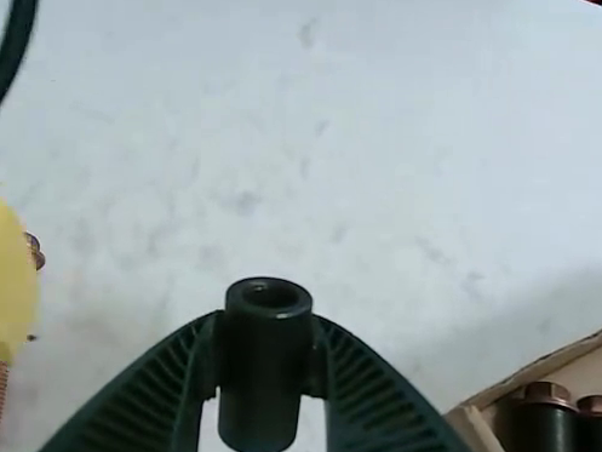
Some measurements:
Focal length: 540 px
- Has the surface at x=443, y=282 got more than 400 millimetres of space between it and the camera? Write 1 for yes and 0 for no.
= 0
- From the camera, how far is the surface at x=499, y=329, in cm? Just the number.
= 23.2
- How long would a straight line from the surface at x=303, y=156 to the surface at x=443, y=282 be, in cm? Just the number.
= 9.0
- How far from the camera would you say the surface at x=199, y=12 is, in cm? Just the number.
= 32.5
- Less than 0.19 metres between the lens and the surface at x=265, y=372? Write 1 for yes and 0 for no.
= 1
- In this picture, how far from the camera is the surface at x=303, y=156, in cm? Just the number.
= 26.9
